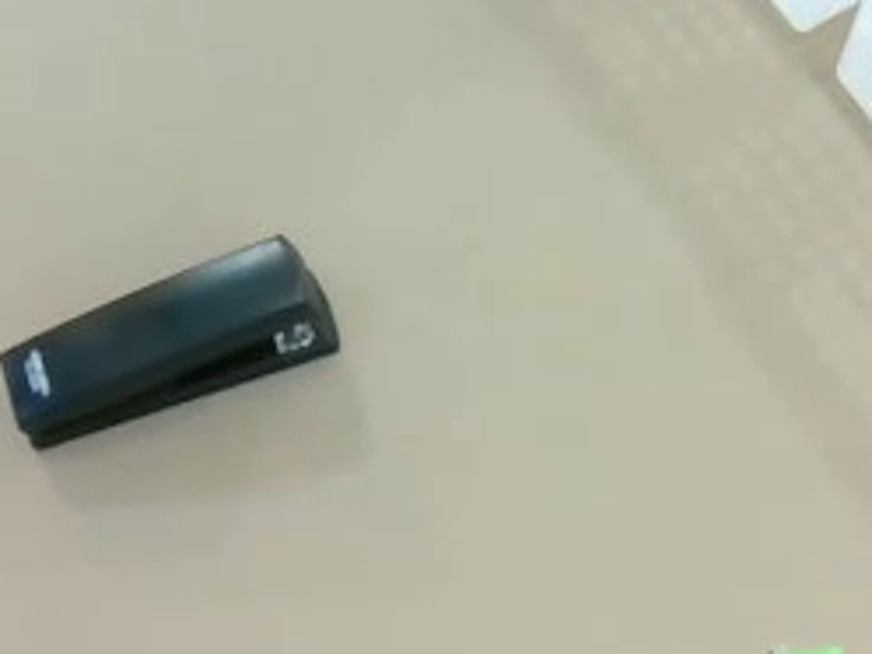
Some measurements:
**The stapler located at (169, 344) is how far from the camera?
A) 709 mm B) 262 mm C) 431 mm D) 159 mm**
C

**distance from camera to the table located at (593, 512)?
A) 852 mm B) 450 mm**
B

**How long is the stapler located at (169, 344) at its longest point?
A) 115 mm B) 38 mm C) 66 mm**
A

